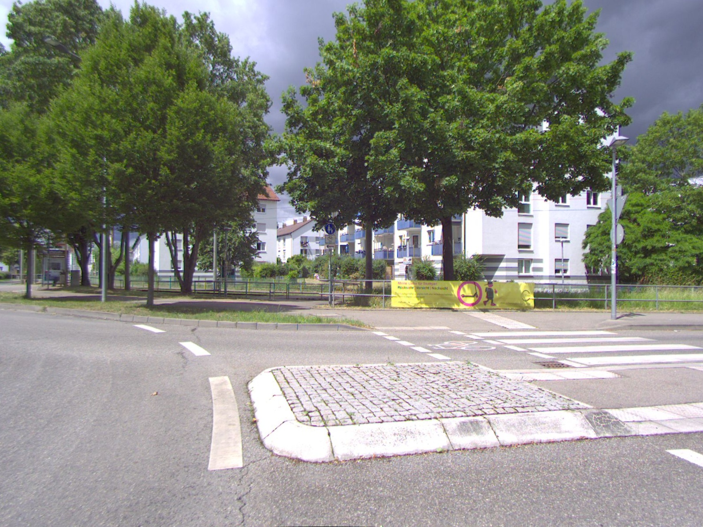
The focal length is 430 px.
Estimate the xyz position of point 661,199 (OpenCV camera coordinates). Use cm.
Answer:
(2108, -417, 3070)

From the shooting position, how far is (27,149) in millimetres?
15319

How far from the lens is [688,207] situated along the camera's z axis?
1199 inches

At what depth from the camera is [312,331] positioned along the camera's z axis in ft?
33.5

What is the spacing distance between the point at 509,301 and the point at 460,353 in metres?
7.93

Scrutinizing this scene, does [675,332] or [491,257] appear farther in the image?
[491,257]

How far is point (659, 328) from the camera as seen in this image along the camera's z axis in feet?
39.5

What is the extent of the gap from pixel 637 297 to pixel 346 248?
150 ft

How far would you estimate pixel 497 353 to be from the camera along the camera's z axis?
801 centimetres

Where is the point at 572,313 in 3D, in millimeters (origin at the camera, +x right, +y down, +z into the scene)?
(6879, 1504, 13887)

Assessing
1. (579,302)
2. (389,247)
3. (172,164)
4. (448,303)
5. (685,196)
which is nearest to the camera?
(172,164)

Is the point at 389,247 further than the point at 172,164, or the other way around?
the point at 389,247

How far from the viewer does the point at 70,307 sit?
12683mm

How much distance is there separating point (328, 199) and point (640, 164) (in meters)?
30.3

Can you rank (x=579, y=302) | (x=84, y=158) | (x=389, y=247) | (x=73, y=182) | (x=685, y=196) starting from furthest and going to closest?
(x=389, y=247) → (x=685, y=196) → (x=579, y=302) → (x=73, y=182) → (x=84, y=158)

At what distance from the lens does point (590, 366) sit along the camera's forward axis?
7.21 meters

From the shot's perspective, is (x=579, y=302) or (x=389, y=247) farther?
(x=389, y=247)

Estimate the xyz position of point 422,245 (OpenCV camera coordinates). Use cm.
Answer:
(671, -160, 4132)

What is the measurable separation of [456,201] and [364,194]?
676 centimetres

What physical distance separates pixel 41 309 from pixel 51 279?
1873cm

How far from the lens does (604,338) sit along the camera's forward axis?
32.9ft

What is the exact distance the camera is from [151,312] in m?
12.0

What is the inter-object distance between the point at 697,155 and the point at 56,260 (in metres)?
46.6
